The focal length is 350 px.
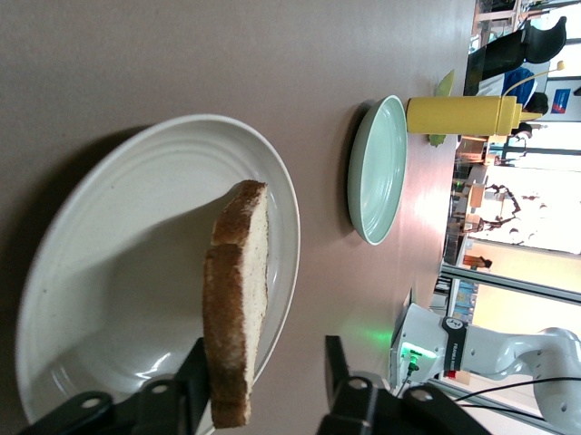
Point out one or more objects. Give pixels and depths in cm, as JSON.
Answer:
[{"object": "bread", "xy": [238, 290], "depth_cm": 12.6}]

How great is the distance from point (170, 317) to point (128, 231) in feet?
0.196

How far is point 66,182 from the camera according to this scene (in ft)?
0.507

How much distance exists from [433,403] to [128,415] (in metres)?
0.093

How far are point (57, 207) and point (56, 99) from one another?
46 millimetres

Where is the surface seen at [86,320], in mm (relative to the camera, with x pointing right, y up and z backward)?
(-95, -45, -160)

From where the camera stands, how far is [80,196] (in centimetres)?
14.5

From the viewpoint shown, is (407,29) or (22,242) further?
(407,29)

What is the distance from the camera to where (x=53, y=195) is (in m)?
0.151

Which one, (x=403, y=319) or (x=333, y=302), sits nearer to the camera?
(x=333, y=302)

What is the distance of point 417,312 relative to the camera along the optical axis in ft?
2.937

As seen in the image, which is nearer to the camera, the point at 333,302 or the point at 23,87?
the point at 23,87

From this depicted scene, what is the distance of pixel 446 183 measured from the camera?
127.3 centimetres

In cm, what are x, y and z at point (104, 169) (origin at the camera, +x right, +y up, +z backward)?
(-8.2, 2.3, -15.3)

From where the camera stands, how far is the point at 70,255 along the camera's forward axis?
0.490ft

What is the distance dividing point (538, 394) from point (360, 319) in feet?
1.575

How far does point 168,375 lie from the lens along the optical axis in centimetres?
19.9

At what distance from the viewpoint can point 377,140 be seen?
495 millimetres
